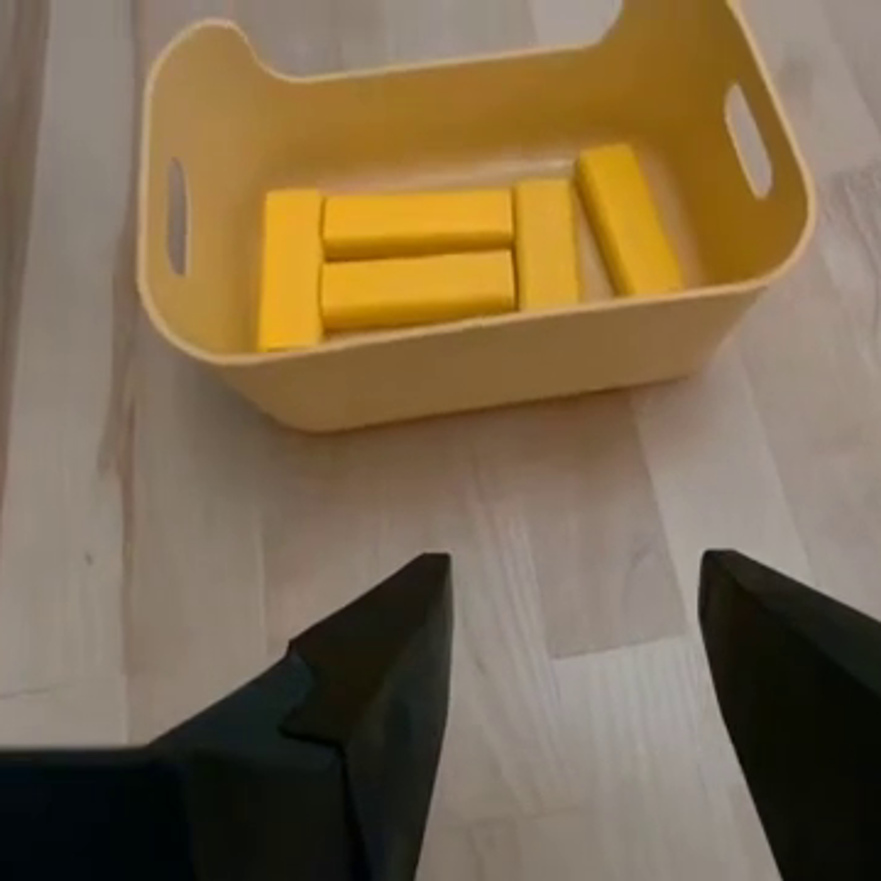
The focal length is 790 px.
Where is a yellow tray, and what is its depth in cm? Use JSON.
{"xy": [478, 121], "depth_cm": 32.0}
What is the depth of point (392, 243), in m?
0.31
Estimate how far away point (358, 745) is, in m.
0.06
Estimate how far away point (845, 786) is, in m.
0.07
